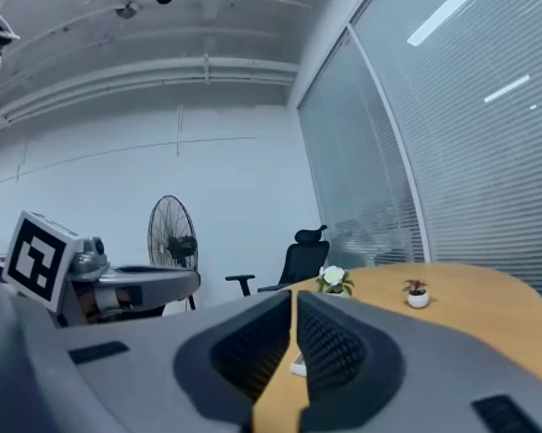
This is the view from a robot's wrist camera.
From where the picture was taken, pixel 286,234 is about 75.1 in away.
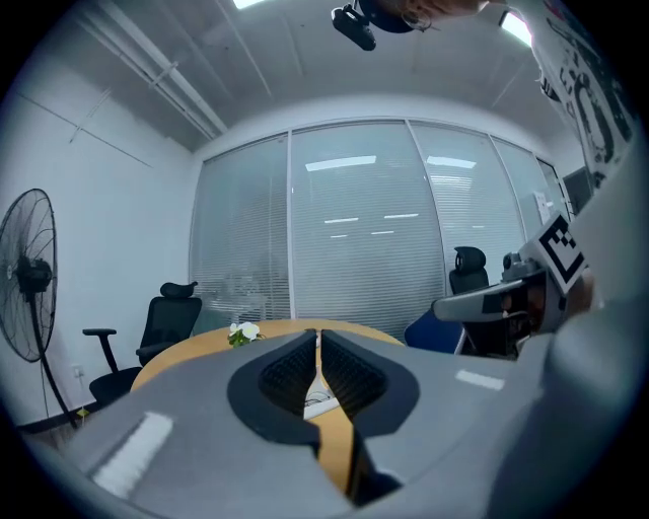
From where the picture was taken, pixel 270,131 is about 49.2 in away.
